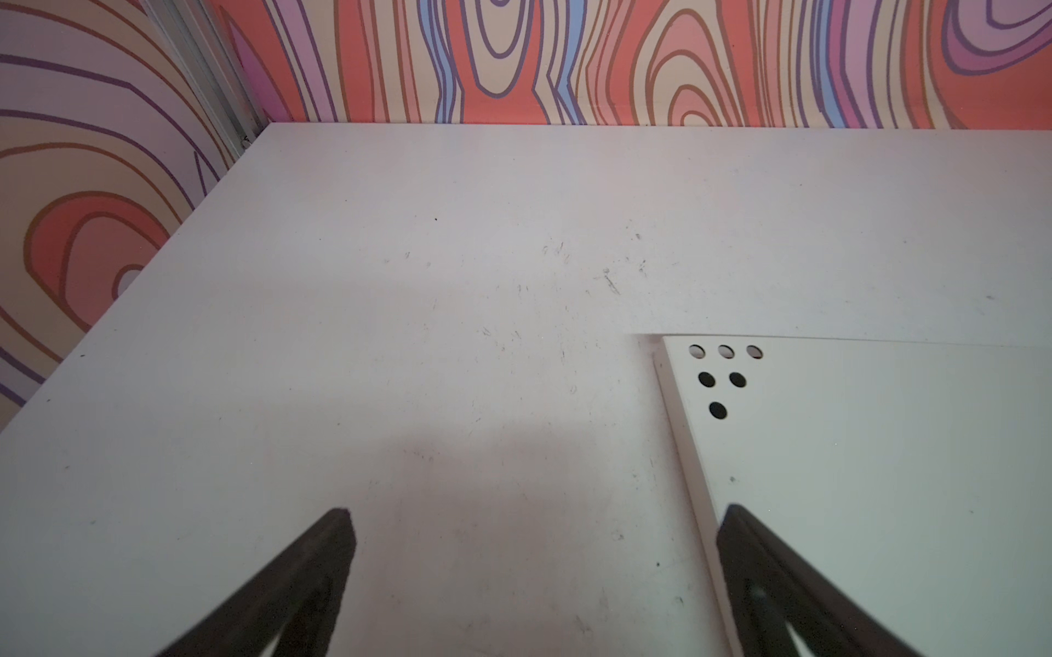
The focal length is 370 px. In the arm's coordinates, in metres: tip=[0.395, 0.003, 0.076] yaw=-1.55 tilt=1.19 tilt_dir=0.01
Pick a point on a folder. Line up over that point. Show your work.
Folder: pixel (883, 455)
Going straight down, the gripper lands at: (521, 581)
Error right in the image ~ 0.152 m
Error up in the image ~ 0.038 m
Image right, in the arm's axes = (cos(yaw), sin(yaw)) = (cos(-1.55), sin(-1.55)) = (0.021, -1.000)
Image up, in the arm's axes = (-sin(yaw), cos(yaw)) = (1.000, 0.021)
Move = error right * image right + error up * image up = 0.152 * (0.021, -1.000) + 0.038 * (1.000, 0.021) = (0.041, -0.151) m
New position = tip + move = (0.395, 0.003) + (0.041, -0.151) = (0.436, -0.148) m
Distance to move = sqrt(0.041**2 + (-0.151)**2) = 0.156 m
Lined up before the move (within 0.02 m)? 0.156 >= 0.02, so no
